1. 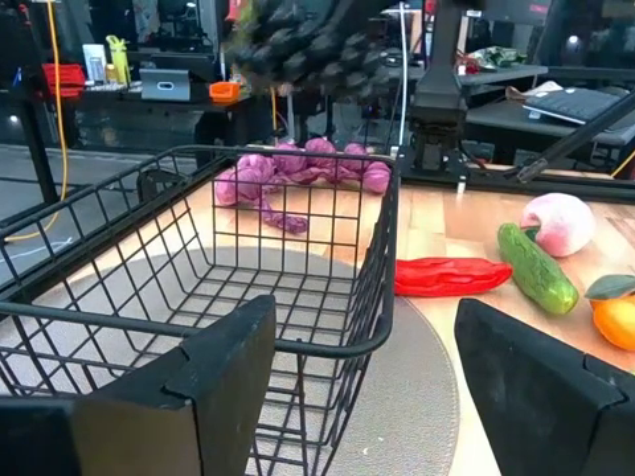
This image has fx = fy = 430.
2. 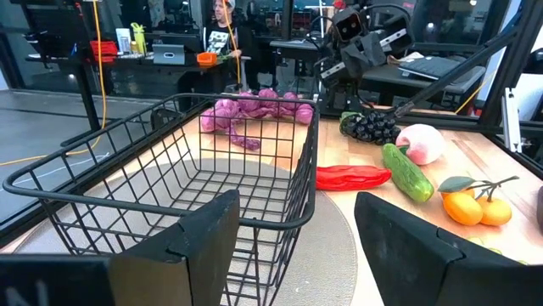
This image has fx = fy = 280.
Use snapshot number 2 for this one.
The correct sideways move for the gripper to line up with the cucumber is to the right.
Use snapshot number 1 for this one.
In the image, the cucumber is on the right.
